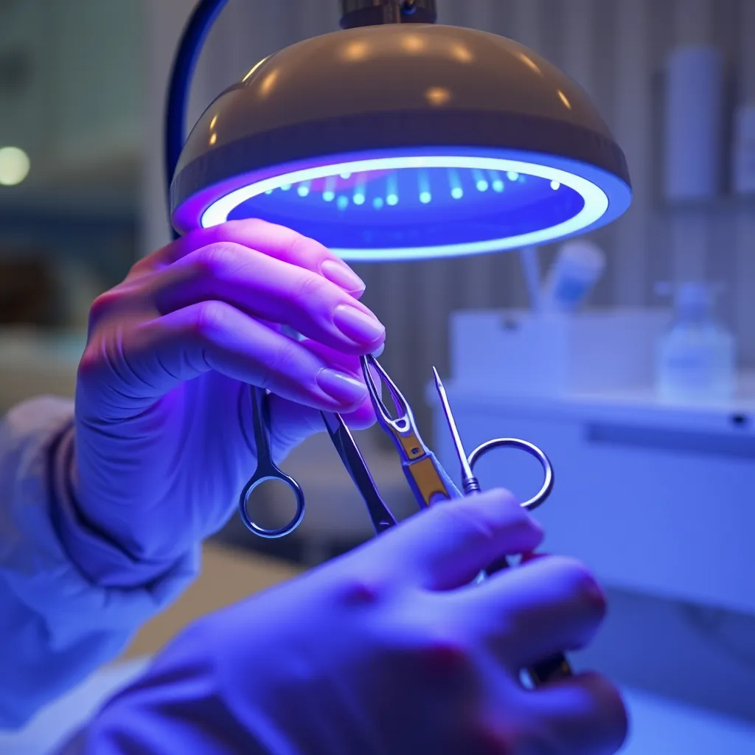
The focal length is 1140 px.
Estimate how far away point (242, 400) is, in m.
0.838
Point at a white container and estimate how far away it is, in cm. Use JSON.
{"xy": [556, 349], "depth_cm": 137.3}
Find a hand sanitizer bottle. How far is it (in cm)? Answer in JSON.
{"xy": [695, 350], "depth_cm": 131.8}
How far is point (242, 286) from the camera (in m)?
0.663
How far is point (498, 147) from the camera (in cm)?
53.7
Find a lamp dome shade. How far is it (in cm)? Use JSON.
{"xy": [405, 149], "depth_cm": 53.5}
